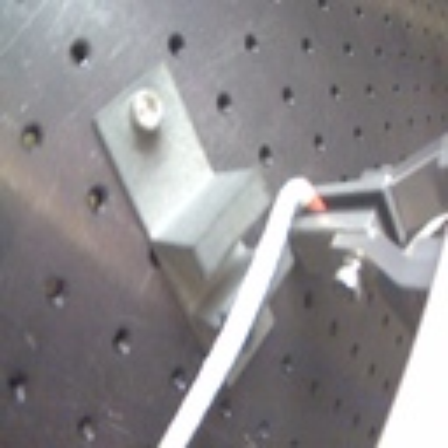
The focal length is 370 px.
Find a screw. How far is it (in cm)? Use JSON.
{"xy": [148, 106], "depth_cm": 10.7}
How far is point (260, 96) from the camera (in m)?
0.141
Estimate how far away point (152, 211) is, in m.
0.111
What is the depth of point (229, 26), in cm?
13.1
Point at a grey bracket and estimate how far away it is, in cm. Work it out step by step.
Pixel: (194, 218)
Opposite edges: (145, 226), (251, 171)
Span in pixels = √((251 − 145)² + (226 − 171)²) = 119 px
Physical span ≈ 3.4 cm
Distance = focal length × physical span / span in pixels = 370 × 3.4 / 119 = 10.6 cm
